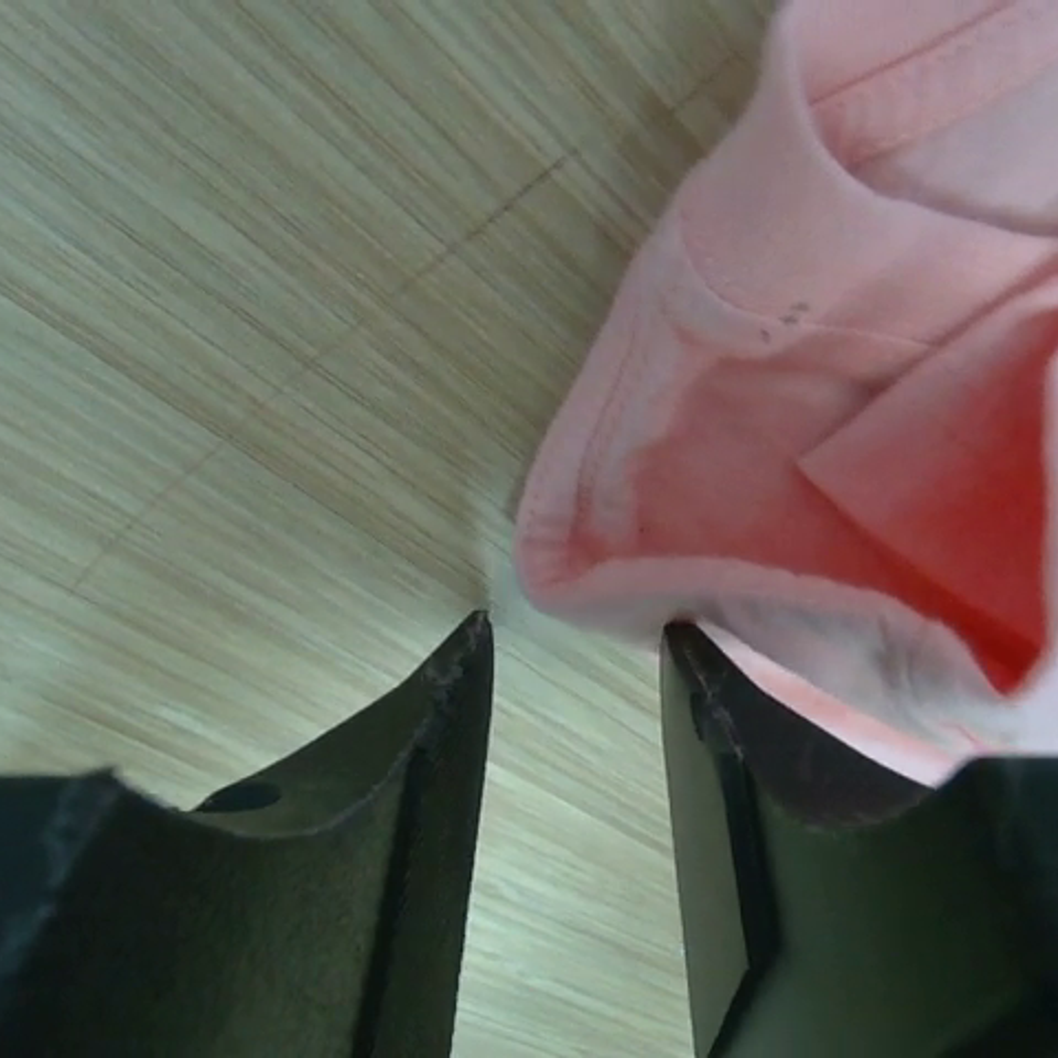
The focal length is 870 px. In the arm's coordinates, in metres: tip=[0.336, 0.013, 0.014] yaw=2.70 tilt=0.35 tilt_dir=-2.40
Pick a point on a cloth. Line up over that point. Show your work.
Cloth: at (931, 417)
Spot straight below the gripper: (580, 631)
Error right in the image: about 0.053 m
Error up in the image: about 0.040 m
Image right, in the arm's axes = (cos(yaw), sin(yaw)) = (cos(2.70), sin(2.70)) = (-0.904, 0.427)
Image up, in the arm's axes = (-sin(yaw), cos(yaw)) = (-0.427, -0.904)
Move = error right * image right + error up * image up = 0.053 * (-0.904, 0.427) + 0.040 * (-0.427, -0.904) = (-0.065, -0.014) m
Target = tip + move = (0.336, 0.013) + (-0.065, -0.014) = (0.271, -0.001) m
Distance to move = sqrt((-0.065)^2 + (-0.014)^2) = 0.066 m
Lined up before the move (within 0.02 m)? 0.066 >= 0.02, so no
